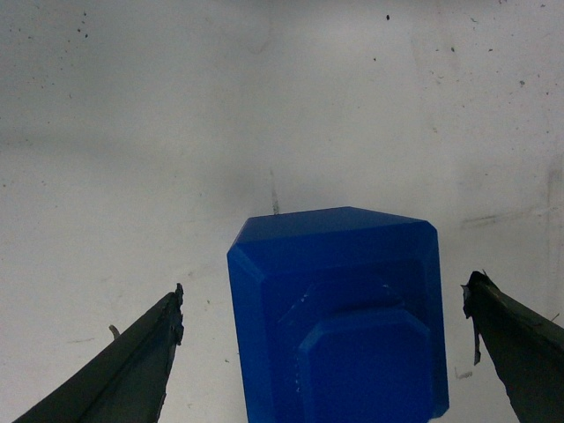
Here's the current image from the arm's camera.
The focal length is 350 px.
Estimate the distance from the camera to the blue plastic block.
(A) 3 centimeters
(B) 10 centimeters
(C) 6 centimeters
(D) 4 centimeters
(C) 6 centimeters
